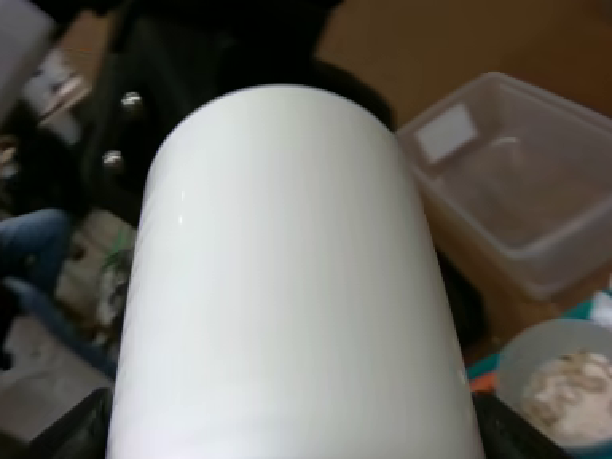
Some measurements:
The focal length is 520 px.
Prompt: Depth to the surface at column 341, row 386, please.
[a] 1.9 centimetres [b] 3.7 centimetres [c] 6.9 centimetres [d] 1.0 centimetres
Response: [c] 6.9 centimetres

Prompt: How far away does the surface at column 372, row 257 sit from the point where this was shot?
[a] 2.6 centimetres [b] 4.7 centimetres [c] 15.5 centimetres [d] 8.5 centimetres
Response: [d] 8.5 centimetres

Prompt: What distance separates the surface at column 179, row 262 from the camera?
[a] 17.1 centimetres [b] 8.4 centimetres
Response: [b] 8.4 centimetres

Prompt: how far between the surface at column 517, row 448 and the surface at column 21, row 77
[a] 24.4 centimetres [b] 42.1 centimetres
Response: [a] 24.4 centimetres

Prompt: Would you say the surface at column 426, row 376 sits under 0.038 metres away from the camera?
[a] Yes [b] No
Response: [b] No

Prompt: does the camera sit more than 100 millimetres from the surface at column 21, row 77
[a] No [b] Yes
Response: [b] Yes

